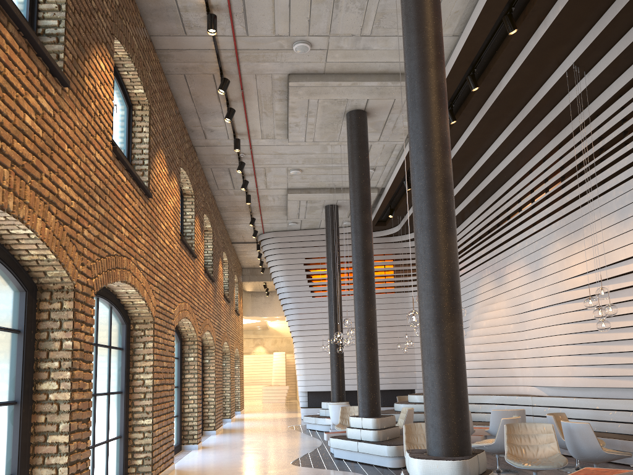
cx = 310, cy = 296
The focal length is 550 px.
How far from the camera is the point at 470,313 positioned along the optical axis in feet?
45.6

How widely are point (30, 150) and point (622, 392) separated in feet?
28.3

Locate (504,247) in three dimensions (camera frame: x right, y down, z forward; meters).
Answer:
(4.18, -1.05, 11.70)

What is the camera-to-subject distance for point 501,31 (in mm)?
7627

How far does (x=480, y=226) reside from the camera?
13467mm

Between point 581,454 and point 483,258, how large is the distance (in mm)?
7097

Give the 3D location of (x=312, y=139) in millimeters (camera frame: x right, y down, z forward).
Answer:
(46, -3094, 10743)

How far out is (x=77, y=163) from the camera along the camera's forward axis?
4.81 m

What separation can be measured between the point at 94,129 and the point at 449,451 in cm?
441

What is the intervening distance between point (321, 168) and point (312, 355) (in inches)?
277

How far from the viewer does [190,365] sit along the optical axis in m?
11.2

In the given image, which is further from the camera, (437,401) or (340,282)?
(340,282)

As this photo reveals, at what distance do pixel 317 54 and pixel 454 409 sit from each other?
591 cm

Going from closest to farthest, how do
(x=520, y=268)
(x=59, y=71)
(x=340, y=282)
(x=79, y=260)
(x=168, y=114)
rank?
(x=59, y=71) < (x=79, y=260) < (x=168, y=114) < (x=520, y=268) < (x=340, y=282)

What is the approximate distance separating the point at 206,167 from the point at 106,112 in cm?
679

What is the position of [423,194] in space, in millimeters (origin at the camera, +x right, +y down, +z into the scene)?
(1000, -902, 4824)

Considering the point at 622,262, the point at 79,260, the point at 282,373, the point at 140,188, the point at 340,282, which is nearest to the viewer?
the point at 79,260

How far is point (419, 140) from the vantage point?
4.90 meters

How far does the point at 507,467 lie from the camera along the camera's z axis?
7.98m

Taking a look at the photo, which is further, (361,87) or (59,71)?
(361,87)

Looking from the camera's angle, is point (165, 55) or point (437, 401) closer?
point (437, 401)

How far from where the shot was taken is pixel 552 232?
9.63 meters

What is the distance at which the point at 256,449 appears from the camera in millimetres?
10624
